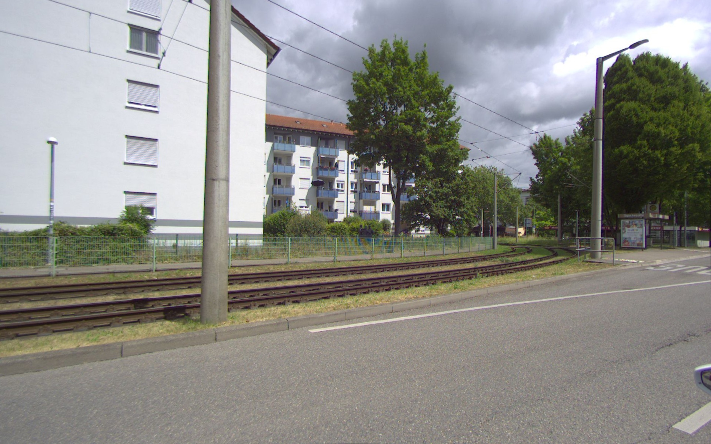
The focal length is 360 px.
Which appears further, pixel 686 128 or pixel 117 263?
pixel 686 128

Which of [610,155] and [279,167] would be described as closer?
[610,155]

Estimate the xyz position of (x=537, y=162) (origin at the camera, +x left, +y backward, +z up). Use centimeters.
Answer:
(-2604, -5301, 875)

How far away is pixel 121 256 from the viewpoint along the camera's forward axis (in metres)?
13.6

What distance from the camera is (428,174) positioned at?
112 ft

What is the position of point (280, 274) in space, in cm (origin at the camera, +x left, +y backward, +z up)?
(242, -1128, -149)

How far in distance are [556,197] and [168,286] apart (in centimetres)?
5101

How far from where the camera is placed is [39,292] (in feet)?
25.7

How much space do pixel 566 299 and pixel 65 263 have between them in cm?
1489

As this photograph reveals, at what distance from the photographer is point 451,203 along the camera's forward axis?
109 feet

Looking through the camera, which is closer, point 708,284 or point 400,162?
point 708,284

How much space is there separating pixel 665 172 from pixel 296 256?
25.5 m

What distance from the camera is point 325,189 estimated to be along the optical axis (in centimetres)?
4820

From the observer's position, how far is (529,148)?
54.2 m

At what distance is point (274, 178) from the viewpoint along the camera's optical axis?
48.3 metres

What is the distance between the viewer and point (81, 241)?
12.8 m

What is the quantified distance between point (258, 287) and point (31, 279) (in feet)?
21.4

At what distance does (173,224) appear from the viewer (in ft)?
63.6

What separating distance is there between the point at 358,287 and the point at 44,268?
9548 millimetres

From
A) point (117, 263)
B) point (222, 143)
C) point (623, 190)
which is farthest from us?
point (623, 190)

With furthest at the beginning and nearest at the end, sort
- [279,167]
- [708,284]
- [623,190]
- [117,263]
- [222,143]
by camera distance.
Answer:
1. [279,167]
2. [623,190]
3. [117,263]
4. [708,284]
5. [222,143]

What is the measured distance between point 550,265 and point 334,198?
37.7 m

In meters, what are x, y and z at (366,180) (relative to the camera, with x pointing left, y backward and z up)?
(-1.20, -53.03, 6.21)
